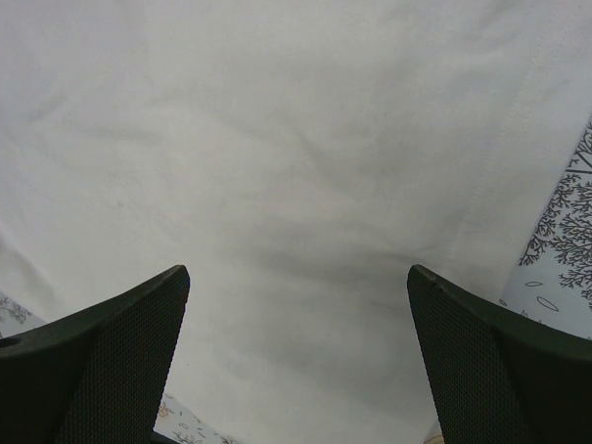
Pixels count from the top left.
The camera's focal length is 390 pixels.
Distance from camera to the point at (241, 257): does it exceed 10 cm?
yes
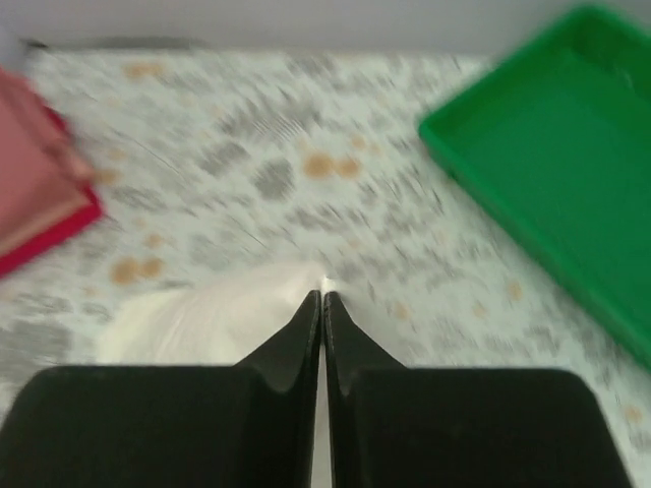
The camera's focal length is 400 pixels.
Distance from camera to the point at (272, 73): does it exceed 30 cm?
yes
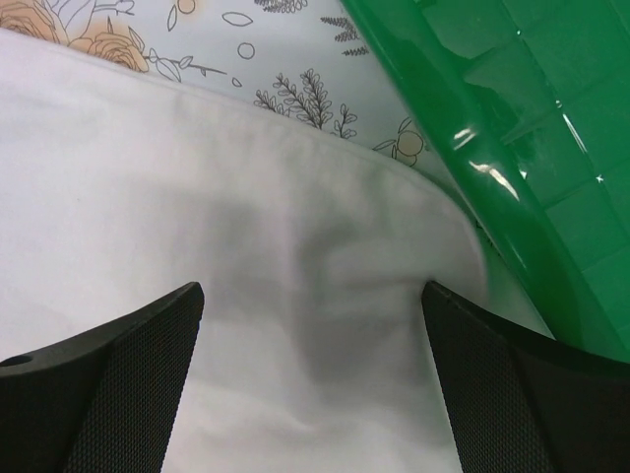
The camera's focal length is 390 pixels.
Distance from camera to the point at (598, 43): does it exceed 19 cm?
no
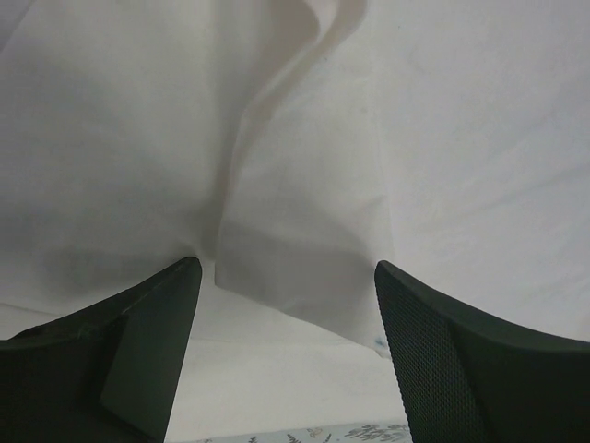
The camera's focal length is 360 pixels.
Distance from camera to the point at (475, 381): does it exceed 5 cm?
yes
